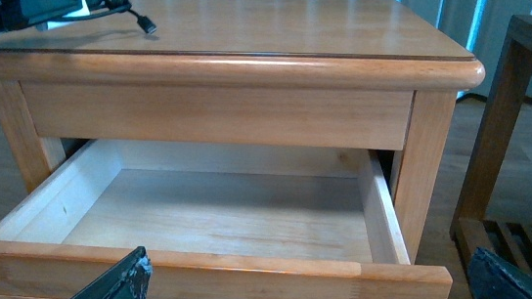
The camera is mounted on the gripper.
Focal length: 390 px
Would the hand remain short of the drawer at <294, 291> following a 0.13 metres forward move along its axis?
A) No
B) Yes
Answer: A) No
